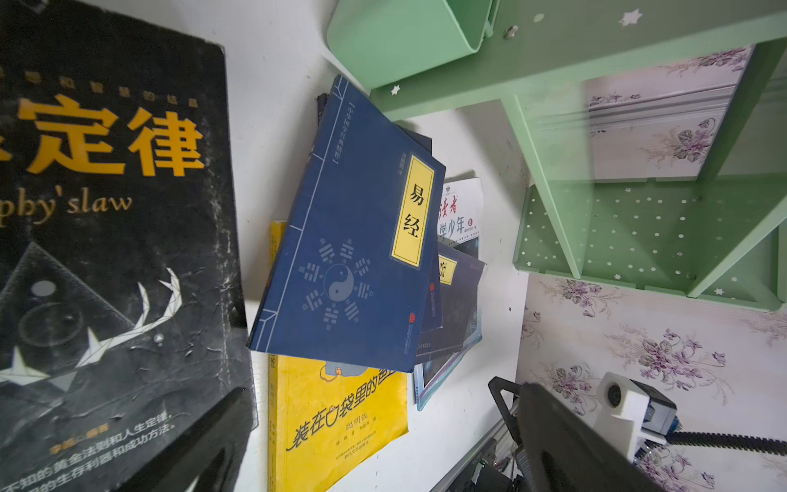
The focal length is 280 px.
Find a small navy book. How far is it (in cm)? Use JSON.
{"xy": [342, 299], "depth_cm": 19.4}
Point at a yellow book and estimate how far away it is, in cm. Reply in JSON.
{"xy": [337, 407], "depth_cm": 23.7}
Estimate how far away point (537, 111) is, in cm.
21.5
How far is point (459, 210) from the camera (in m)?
0.387
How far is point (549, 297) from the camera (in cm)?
77.0
